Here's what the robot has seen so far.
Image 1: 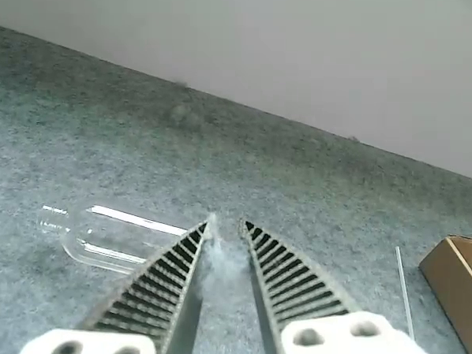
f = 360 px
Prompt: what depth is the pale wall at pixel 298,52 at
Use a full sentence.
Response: The distance between the camera and the pale wall at pixel 298,52 comes out to 16.7 inches.

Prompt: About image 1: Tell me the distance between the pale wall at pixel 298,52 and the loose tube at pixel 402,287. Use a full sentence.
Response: The direct distance between the pale wall at pixel 298,52 and the loose tube at pixel 402,287 works out to 11.0 inches.

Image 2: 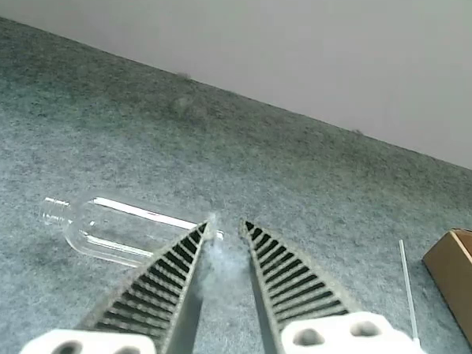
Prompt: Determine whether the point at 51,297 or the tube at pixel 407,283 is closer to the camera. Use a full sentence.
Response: Of the point at 51,297 and the tube at pixel 407,283, the camera is closer to the point at 51,297.

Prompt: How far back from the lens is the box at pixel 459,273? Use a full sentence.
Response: Along the camera's viewing axis, the box at pixel 459,273 is 11.6 inches out.

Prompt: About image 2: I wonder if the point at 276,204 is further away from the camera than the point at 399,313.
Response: Yes

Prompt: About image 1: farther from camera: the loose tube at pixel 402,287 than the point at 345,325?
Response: Yes

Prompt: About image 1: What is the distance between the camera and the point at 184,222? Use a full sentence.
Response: The point at 184,222 appears at a camera distance of 11.0 inches.

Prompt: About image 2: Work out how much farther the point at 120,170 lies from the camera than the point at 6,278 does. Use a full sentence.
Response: The depth gap between the point at 6,278 and the farther point at 120,170 is 3.6 inches.

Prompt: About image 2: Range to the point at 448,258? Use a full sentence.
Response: The camera sees the point at 448,258 at a depth of 12.1 inches.

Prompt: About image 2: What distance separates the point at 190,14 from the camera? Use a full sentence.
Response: From the lens, the point at 190,14 is about 15.9 inches away.

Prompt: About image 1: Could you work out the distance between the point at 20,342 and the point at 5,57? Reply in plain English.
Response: Straight-line distance, the point at 20,342 to the point at 5,57: 12.0 inches.

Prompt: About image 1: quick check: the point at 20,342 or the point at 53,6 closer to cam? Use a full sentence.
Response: Of the point at 20,342 and the point at 53,6, the one in front from the camera's view is the point at 20,342.

